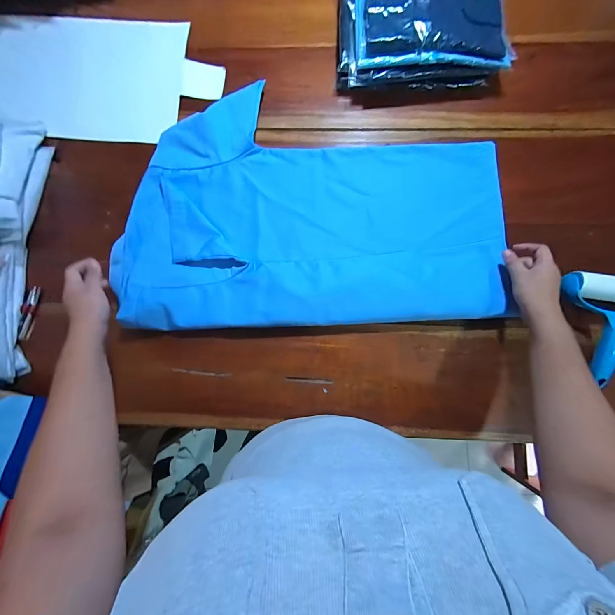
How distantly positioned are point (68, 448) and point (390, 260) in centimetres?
52.0

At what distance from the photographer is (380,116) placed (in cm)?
54.9

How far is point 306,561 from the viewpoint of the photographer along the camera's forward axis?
0.156 meters

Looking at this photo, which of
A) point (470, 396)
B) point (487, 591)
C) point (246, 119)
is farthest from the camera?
point (246, 119)

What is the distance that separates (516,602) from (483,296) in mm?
423

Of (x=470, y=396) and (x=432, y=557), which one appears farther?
(x=470, y=396)

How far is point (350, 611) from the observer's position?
0.137m

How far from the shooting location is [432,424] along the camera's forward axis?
18.57 inches

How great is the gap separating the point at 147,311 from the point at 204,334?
104 mm

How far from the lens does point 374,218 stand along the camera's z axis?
0.519 meters

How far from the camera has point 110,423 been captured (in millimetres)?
349

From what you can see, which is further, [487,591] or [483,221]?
[483,221]

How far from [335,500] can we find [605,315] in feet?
1.756

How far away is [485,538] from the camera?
0.160 meters

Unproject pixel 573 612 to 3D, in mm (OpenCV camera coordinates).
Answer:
(127, 145, 132)

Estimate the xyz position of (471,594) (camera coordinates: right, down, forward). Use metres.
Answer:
(0.085, 0.148, 0.144)

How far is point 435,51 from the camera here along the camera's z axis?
488 mm

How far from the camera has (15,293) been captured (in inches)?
20.14

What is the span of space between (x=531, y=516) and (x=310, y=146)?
0.600 m

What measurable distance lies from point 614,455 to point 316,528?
339mm

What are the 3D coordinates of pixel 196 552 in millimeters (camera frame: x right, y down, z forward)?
(-64, 142, 160)

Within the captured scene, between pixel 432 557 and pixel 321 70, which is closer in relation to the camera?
pixel 432 557

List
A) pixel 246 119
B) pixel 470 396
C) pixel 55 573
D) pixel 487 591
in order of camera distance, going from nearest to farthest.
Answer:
pixel 487 591 → pixel 55 573 → pixel 470 396 → pixel 246 119
